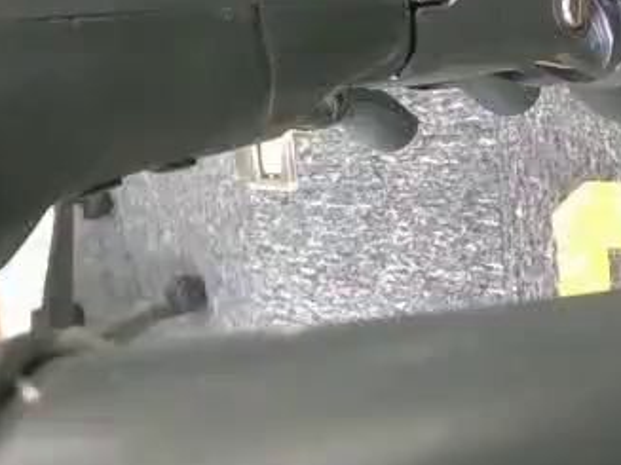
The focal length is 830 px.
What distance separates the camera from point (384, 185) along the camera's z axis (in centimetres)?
81.7

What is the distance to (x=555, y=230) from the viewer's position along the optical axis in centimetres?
65.3

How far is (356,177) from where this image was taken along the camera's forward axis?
848 millimetres

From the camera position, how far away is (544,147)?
657 millimetres

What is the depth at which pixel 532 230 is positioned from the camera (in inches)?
26.52

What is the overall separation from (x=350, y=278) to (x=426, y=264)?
113 millimetres

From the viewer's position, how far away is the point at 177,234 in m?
1.146

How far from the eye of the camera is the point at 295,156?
927mm

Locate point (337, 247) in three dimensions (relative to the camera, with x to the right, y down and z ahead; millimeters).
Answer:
(31, 16, 881)

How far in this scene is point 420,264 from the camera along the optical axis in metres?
0.783

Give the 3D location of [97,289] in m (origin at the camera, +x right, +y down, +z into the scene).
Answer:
(-0.321, 0.089, 1.359)

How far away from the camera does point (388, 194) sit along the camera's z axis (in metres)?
0.811

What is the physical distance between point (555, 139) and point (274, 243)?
40.9 cm

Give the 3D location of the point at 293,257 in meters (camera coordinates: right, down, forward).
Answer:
(-0.015, 0.028, 0.944)
